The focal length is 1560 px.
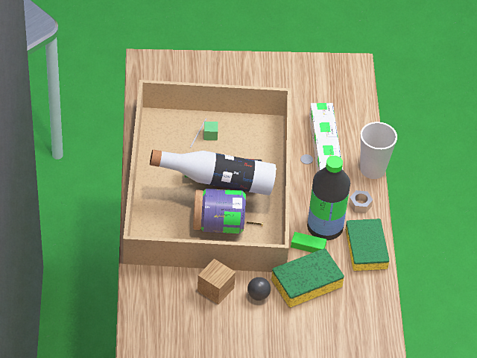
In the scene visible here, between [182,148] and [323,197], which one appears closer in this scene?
[323,197]

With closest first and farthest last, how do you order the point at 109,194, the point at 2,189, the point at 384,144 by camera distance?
the point at 2,189
the point at 384,144
the point at 109,194

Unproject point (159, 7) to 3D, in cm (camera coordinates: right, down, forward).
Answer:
(-22.3, -48.8, 443.7)

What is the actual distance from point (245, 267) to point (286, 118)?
346 millimetres

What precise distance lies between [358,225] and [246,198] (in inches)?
8.82

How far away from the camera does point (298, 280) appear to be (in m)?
2.833

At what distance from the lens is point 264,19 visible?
4425 mm

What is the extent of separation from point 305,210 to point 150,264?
0.324 metres

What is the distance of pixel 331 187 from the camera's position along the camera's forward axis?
2.834 metres

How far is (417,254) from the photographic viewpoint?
153.65 inches

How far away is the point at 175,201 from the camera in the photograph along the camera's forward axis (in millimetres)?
2979

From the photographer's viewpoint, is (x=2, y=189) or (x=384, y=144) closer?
(x=2, y=189)

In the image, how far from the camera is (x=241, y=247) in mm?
2831

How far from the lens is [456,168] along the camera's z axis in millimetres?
4097

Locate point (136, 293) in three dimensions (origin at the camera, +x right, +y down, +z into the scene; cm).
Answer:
(-18.5, 20.8, 283.7)

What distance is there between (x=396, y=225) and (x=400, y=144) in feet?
0.915

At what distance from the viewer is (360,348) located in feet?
9.129
